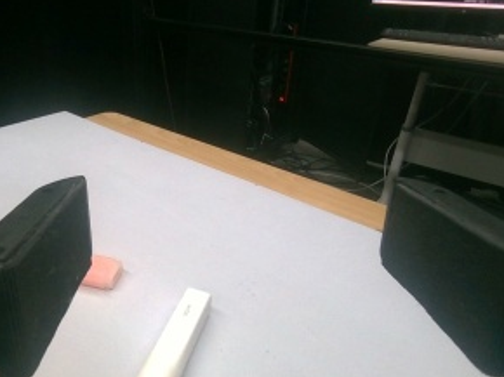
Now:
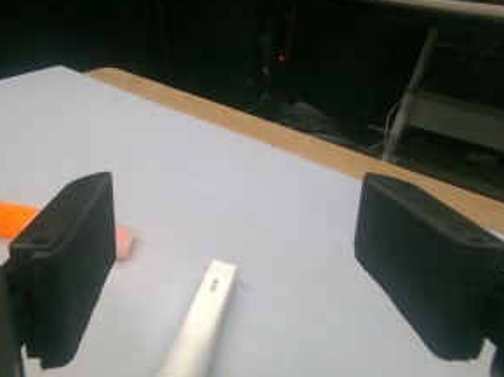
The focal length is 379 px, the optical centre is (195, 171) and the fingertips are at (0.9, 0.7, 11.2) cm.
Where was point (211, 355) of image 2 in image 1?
[179, 375]
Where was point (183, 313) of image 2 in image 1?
[156, 337]
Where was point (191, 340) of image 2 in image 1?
[160, 361]
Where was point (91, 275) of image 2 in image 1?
[56, 285]
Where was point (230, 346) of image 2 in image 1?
[199, 367]
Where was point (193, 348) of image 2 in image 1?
[162, 368]
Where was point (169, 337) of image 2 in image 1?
[142, 360]
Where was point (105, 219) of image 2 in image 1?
[75, 228]
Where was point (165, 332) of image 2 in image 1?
[140, 356]
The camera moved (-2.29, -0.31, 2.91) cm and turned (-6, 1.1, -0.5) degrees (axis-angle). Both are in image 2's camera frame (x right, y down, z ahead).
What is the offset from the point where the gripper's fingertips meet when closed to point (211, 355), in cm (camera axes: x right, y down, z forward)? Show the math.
Match in image 1: (179, 375)
Lens distortion: small
With the camera's turn undone = (179, 375) rotated by (6, -1.1, 0.5) degrees = (171, 326)
Parallax in x = 171 - 211 = -40 px
Pixels from centre = 171 - 195 = -24 px
Depth = (focal length · move right - pixels from centre · move ahead) / parallax = (379 · (-2.29) - (-24) · 2.91) / (-40) = (-867.91 - (-69.84)) / (-40) = -798.07 / (-40) = 20.0 cm
Right of the camera = (x - centre x) · depth / focal length = (211 - 195) · 20.0 / 379 = 0.8 cm
Down from the camera = (y - centre y) · depth / focal length = (355 - 171) · 20.0 / 379 = 9.7 cm
Offset = (right, down, depth) - fingertips = (0.8, 9.7, 20.0) - (0.9, 0.7, 11.2) = (-0.1, 9.0, 8.8) cm
If I closed now, would that point be between the fingertips? no
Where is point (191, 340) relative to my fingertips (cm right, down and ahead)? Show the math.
Match in image 1: (160, 361)
Lens distortion: small
With the camera's turn undone = (160, 361) rotated by (6, -1.1, 0.5) degrees = (153, 314)
Parallax in x = 153 - 191 = -38 px
Pixels from centre = 153 - 195 = -42 px
Depth = (focal length · move right - pixels from centre · move ahead) / parallax = (379 · (-2.29) - (-42) · 2.91) / (-38) = (-867.91 - (-122.22)) / (-38) = -745.69 / (-38) = 19.6 cm
Right of the camera = (x - centre x) · depth / focal length = (191 - 195) · 19.6 / 379 = -0.2 cm
Down from the camera = (y - centre y) · depth / focal length = (340 - 171) · 19.6 / 379 = 8.7 cm
Offset = (right, down, depth) - fingertips = (-0.2, 8.7, 19.6) - (0.9, 0.7, 11.2) = (-1.1, 8.0, 8.4) cm
If I closed now, would that point be between the fingertips? no
